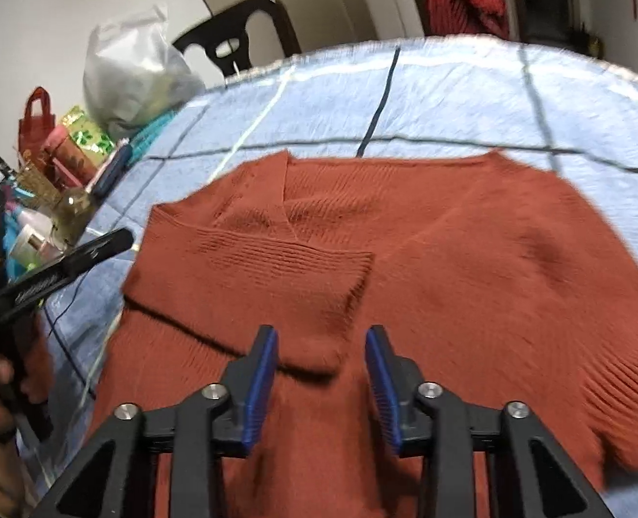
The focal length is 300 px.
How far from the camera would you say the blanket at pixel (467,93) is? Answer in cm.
23.8 centimeters
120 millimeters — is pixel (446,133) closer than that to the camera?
no
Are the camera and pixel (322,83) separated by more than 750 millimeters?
no
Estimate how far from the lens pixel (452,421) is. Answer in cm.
6.3 centimeters
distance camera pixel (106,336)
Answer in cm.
23.1 centimeters
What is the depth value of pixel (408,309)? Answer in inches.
5.9 inches
